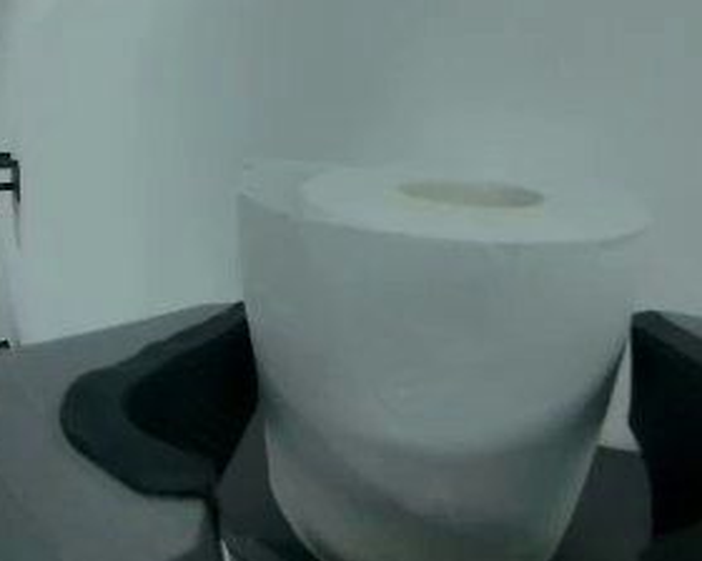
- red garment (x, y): not found
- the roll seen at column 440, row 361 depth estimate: 6.4 centimeters
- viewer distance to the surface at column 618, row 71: 9.2 centimeters
